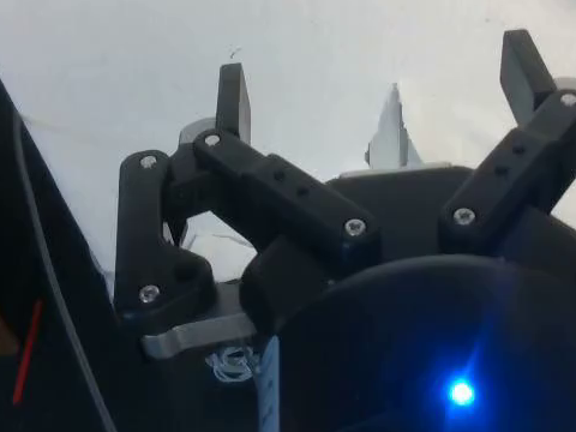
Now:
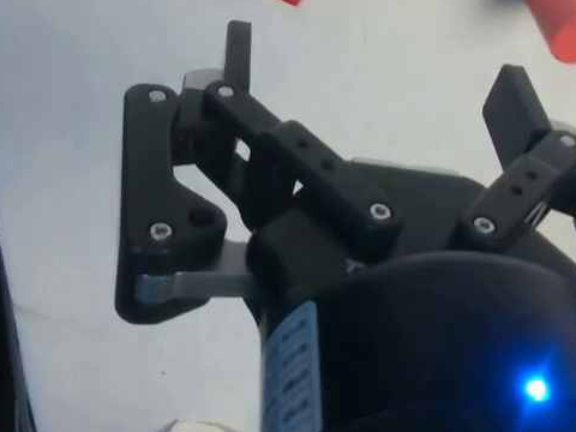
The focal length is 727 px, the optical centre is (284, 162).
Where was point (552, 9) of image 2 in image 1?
out of view
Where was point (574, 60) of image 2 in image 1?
out of view
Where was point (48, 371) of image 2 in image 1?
[80, 194]
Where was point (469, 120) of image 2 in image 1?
out of view
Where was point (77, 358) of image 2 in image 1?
[96, 180]
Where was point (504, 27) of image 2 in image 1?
out of view
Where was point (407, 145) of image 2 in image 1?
out of view
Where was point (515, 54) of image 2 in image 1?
out of view
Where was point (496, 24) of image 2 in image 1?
out of view
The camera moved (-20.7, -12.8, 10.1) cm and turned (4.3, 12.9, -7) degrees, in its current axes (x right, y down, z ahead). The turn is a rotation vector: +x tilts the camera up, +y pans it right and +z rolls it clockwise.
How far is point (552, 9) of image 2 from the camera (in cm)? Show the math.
Same point in image 1: out of view, so can't triangulate
Estimated depth ≈ 36.3 cm
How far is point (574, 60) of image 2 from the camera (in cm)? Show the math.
Same point in image 1: out of view, so can't triangulate
Estimated depth ≈ 36.5 cm
